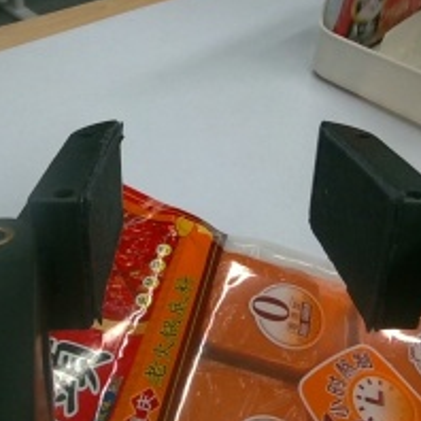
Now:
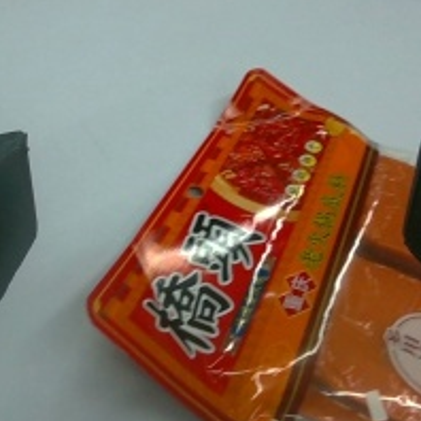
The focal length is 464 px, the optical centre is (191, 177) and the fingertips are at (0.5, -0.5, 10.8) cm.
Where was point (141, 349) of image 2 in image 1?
out of view
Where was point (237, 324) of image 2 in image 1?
out of view
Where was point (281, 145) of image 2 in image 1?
[133, 252]
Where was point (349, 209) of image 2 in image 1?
[193, 314]
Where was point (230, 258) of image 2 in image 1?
[77, 385]
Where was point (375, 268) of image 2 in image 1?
[216, 374]
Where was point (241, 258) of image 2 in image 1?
[88, 383]
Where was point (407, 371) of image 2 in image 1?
out of view
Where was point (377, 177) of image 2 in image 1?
[219, 276]
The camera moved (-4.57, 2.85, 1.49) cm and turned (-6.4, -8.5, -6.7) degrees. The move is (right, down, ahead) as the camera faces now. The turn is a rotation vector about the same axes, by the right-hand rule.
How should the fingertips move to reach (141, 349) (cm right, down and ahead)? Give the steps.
Same point in image 1: out of view, so can't triangulate
Depth by eye ≈ 16.2 cm
Right of the camera = (x - centre x) · depth / focal length = (141 - 191) · 16.2 / 464 = -1.7 cm
Down from the camera = (y - centre y) · depth / focal length = (349 - 177) · 16.2 / 464 = 6.0 cm
Offset = (right, down, depth) - fingertips = (-1.7, 6.0, 16.2) - (0.5, -0.5, 10.8) = (-2.2, 6.5, 5.4) cm
Between the fingers? no
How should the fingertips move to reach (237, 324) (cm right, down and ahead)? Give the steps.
Same point in image 1: out of view, so can't triangulate
Depth by eye ≈ 18.4 cm
Right of the camera = (x - centre x) · depth / focal length = (237 - 191) · 18.4 / 464 = 1.8 cm
Down from the camera = (y - centre y) · depth / focal length = (324 - 177) · 18.4 / 464 = 5.8 cm
Offset = (right, down, depth) - fingertips = (1.8, 5.8, 18.4) - (0.5, -0.5, 10.8) = (1.3, 6.3, 7.6) cm
Between the fingers? no
